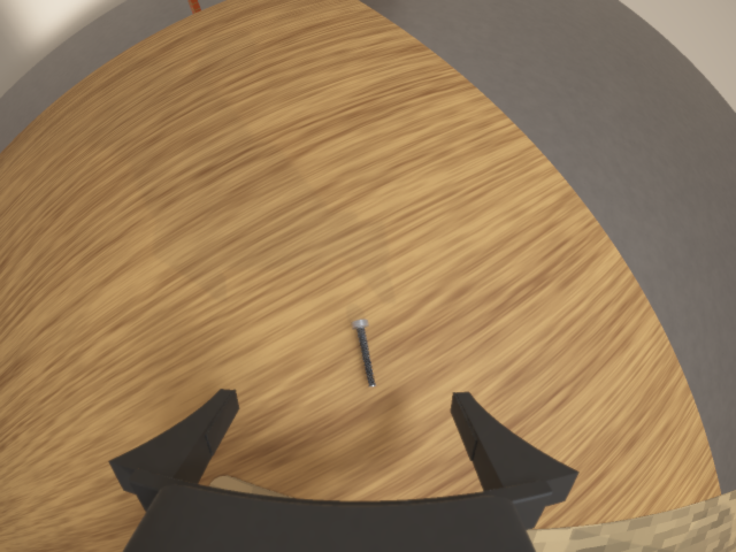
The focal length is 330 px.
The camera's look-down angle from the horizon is 71 degrees.
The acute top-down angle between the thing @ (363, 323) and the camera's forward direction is 13 degrees.
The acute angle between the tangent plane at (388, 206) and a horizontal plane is 0 degrees.
